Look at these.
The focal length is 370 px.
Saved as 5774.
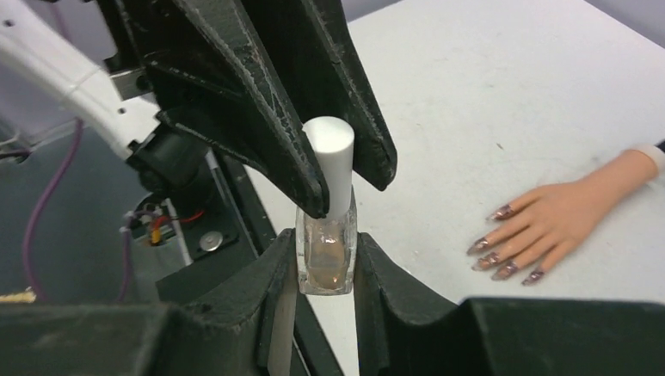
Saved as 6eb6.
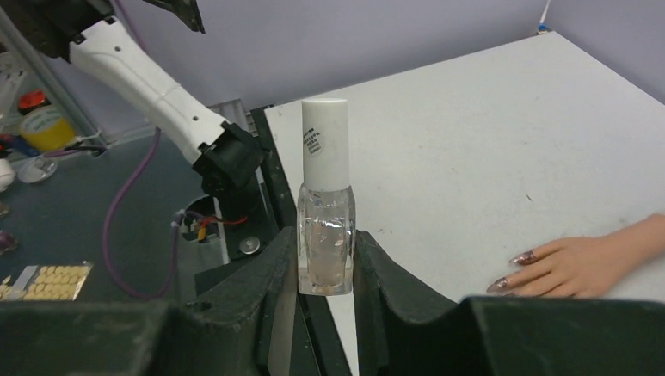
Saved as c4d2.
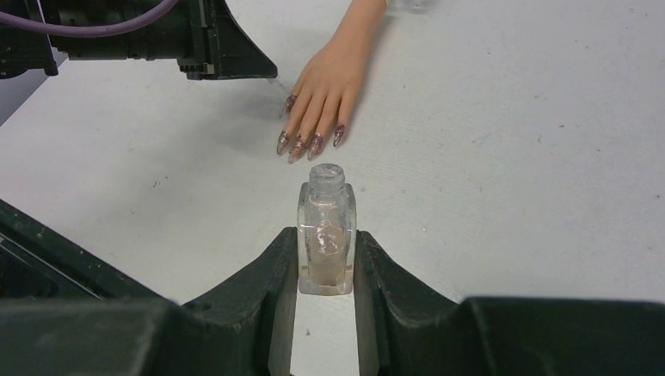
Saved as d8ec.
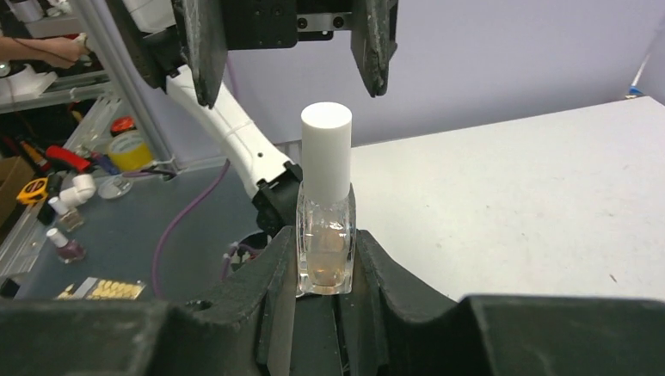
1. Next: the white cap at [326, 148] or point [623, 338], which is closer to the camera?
point [623, 338]
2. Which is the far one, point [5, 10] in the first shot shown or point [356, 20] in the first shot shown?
point [356, 20] in the first shot shown
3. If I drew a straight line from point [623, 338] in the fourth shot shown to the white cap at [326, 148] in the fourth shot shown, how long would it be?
8.6cm
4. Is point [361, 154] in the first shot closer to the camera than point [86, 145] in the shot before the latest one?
yes
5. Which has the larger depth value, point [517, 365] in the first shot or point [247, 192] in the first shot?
point [247, 192] in the first shot
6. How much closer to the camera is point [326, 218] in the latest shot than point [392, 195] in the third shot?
27.4cm
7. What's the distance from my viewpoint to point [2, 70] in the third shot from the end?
97.7cm
